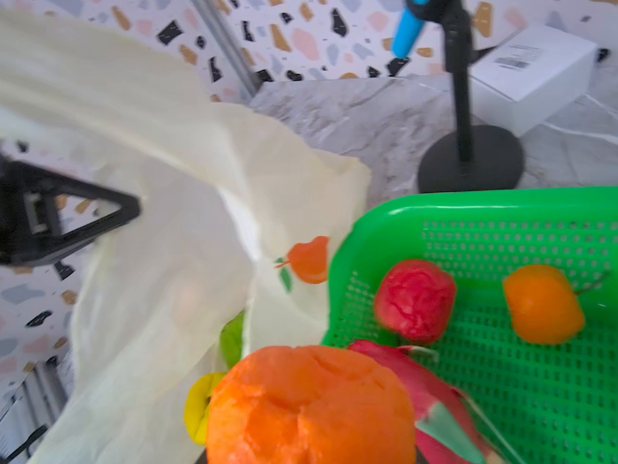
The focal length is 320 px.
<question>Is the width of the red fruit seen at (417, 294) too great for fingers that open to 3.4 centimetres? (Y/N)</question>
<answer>Y</answer>
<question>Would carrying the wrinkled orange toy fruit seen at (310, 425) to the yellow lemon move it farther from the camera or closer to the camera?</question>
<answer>farther</answer>
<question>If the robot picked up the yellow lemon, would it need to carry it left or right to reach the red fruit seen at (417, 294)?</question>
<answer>right</answer>
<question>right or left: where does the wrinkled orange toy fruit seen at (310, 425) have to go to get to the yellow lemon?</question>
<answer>left</answer>
